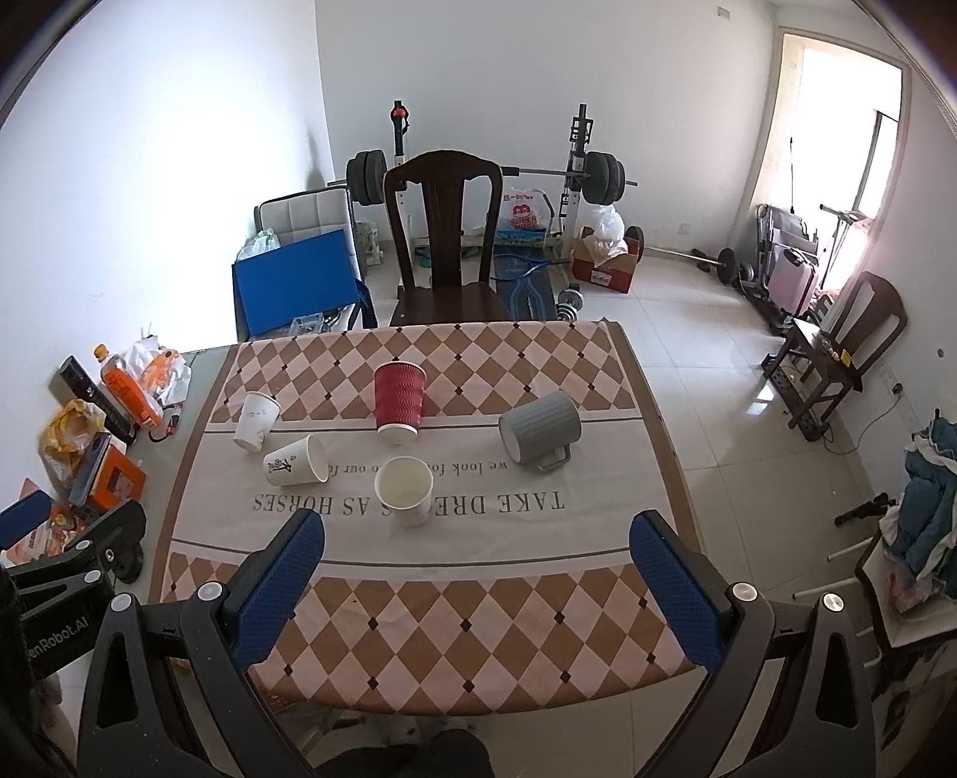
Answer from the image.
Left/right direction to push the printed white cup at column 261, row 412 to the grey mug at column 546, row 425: right.
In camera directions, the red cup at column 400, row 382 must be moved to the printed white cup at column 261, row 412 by 10 in to the left, 2 in down and 0 in back.
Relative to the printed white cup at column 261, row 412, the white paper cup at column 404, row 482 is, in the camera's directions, 11 in to the right, 4 in down and 3 in back.
